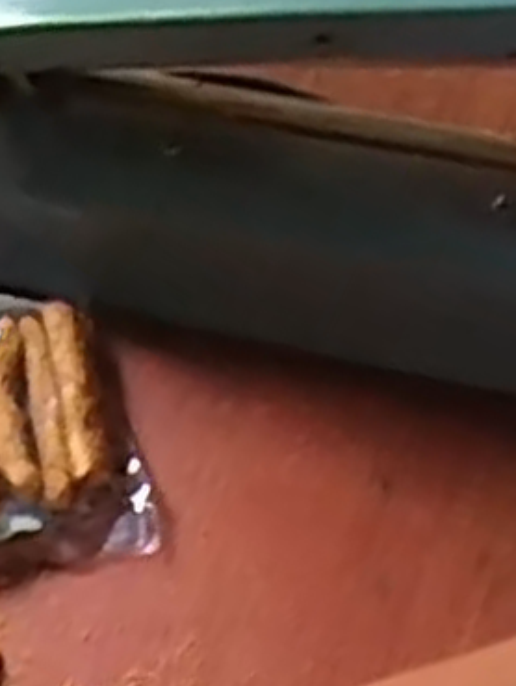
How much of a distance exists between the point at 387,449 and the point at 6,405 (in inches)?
5.47

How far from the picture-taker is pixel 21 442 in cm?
48.3

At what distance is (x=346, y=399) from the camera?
20.21 inches

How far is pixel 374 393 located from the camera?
0.51 metres

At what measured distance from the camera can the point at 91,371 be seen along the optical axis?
0.50 meters

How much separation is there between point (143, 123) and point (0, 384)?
0.353 feet

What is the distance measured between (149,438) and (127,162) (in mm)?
101

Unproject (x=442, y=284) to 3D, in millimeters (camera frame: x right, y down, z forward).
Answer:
(66, -21, 483)

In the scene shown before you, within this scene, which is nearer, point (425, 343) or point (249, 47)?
point (249, 47)

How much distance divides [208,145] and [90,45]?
56mm

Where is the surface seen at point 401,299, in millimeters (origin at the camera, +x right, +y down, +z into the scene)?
(52, -16, 492)

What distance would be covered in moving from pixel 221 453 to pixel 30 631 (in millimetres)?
92

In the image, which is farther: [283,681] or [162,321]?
[162,321]

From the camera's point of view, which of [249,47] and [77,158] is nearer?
[249,47]

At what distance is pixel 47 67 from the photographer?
474 mm

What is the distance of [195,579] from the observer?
473 mm

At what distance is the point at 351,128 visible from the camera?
0.48m

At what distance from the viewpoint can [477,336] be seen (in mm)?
494

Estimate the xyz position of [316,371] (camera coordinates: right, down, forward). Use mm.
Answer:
(22, 11, 520)

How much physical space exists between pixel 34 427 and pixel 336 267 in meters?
0.12

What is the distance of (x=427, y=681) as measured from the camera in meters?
0.37
